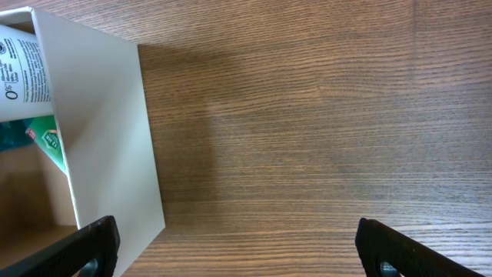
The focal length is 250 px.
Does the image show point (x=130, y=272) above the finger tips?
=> no
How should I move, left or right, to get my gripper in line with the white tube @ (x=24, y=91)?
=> left
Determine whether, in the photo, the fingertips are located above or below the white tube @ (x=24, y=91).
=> below
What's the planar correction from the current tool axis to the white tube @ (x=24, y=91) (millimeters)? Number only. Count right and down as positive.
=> [-127, -36]
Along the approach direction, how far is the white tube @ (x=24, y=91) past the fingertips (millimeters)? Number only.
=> 69
